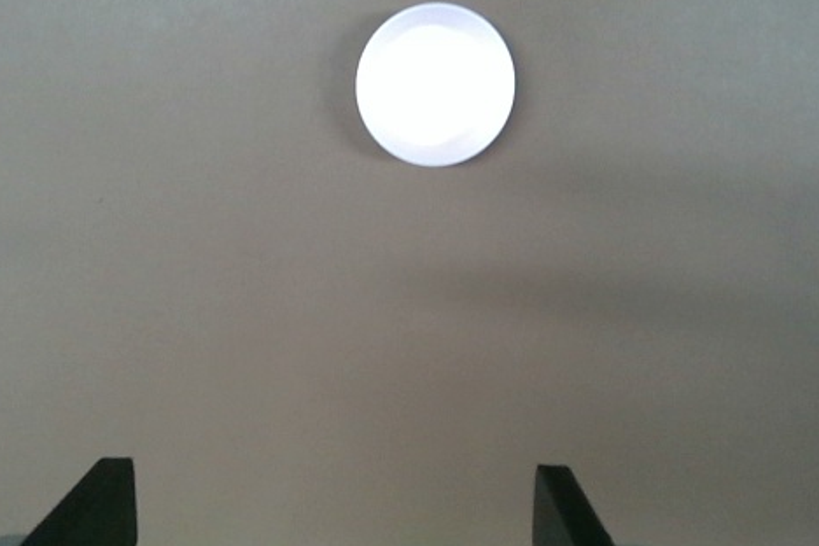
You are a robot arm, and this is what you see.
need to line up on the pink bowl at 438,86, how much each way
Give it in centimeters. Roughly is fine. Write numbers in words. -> right six centimetres / up sixteen centimetres
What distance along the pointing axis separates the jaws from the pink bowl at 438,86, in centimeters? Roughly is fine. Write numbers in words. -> forty centimetres
